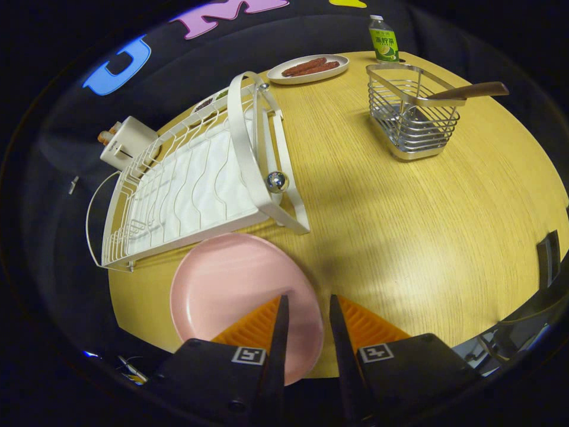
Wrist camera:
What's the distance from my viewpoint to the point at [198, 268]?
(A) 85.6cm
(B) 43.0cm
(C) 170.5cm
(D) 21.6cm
(D) 21.6cm
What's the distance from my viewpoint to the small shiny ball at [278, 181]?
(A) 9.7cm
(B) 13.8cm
(B) 13.8cm
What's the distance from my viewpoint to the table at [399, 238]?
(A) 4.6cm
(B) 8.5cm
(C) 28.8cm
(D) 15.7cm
(D) 15.7cm
